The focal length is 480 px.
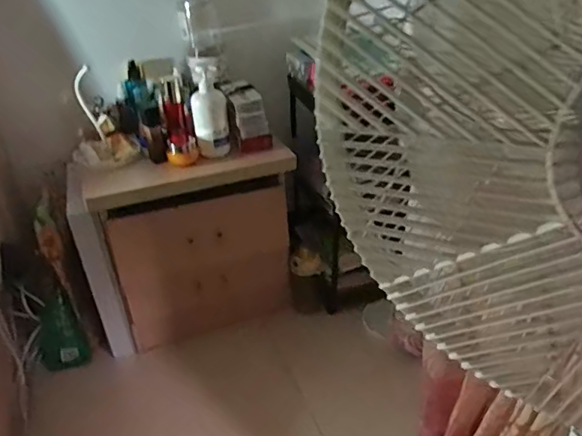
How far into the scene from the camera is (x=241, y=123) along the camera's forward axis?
1.035 m

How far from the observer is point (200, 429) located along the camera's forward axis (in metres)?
1.336

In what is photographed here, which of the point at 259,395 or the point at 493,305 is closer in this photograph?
the point at 493,305

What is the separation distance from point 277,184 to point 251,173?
0.066 meters

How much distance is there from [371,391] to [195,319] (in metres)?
0.525

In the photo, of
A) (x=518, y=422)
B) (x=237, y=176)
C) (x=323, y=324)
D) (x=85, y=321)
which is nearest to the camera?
(x=518, y=422)

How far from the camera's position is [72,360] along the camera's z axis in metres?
1.159

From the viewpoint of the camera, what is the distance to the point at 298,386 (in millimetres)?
1362

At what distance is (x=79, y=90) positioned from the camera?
42.01 inches

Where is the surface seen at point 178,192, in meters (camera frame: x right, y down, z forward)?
(-0.238, -0.053, 1.011)

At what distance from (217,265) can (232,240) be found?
8.0cm

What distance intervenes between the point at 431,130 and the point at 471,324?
12.8 cm

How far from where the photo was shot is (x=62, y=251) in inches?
41.43

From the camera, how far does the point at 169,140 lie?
41.30 inches

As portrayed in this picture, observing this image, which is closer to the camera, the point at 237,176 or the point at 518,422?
the point at 518,422

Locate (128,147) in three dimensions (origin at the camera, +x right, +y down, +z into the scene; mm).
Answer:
(-364, -157, 1075)

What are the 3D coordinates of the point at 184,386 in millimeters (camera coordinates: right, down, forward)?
(-292, 460, 1308)

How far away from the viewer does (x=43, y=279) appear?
3.510 feet

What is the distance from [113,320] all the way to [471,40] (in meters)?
1.120

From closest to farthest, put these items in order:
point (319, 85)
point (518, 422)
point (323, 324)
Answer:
point (319, 85)
point (518, 422)
point (323, 324)

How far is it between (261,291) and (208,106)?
1.640ft

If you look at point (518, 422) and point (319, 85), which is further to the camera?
point (518, 422)

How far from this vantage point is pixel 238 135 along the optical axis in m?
1.053
